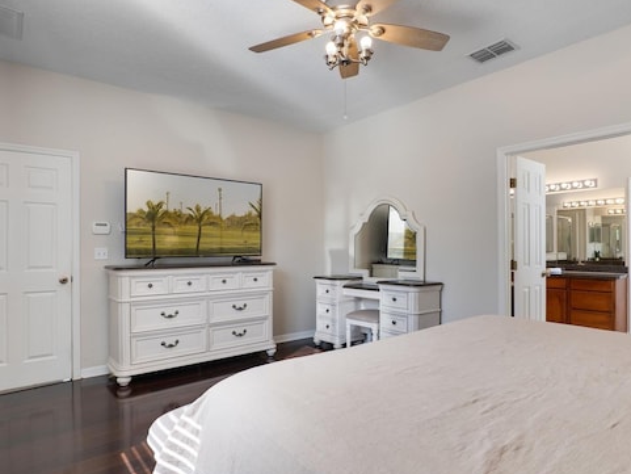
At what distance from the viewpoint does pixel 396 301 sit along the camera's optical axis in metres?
3.72

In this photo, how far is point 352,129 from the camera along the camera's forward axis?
4.87m

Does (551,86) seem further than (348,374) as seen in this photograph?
Yes

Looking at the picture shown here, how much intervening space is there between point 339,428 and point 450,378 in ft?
1.71

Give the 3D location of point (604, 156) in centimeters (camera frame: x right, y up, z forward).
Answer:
(365, 101, 489)

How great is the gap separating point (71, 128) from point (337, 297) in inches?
120

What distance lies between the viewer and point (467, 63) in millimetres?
3264

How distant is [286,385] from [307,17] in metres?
2.38

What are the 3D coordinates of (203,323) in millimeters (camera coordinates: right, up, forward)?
(-1048, -822, 3716)

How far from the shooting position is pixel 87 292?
3.60 metres

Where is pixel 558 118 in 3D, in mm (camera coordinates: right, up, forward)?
(1894, 916, 3033)

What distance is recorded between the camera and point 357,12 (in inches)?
84.3

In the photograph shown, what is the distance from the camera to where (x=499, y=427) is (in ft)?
3.05

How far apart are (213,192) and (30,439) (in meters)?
2.54

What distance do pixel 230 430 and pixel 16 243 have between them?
10.4 feet

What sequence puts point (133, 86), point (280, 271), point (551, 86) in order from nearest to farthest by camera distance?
point (551, 86)
point (133, 86)
point (280, 271)

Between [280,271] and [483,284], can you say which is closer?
[483,284]

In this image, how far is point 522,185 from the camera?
11.8 ft

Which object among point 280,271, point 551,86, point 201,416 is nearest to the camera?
point 201,416

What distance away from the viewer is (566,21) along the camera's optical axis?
2.64m

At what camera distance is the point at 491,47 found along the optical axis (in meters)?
3.00

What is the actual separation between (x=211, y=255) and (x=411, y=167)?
2298 millimetres

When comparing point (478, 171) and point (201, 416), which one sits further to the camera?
point (478, 171)
